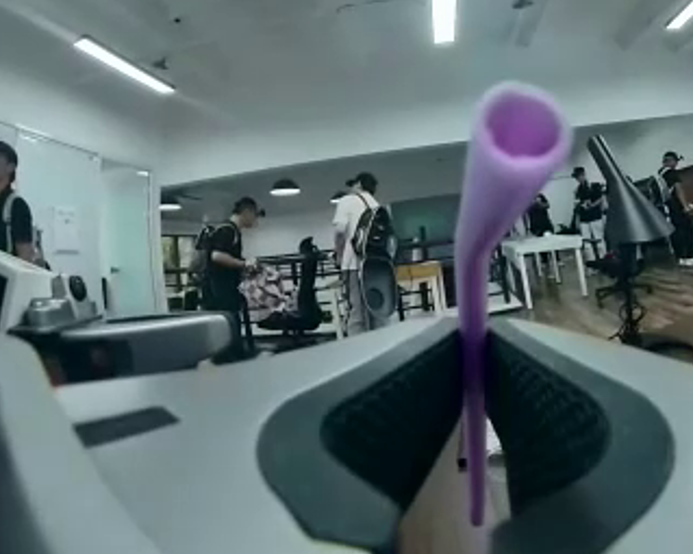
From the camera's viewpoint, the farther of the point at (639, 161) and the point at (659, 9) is the point at (639, 161).
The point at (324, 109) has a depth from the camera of 4.00 m.
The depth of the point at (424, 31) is 3.16 m.
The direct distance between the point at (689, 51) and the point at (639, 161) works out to 1.96 m.
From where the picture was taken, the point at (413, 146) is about 3.72 m away.
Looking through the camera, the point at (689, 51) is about 2.07 m away.
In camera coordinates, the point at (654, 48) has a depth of 2.33 m.
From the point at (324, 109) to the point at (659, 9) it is 4.36 m.
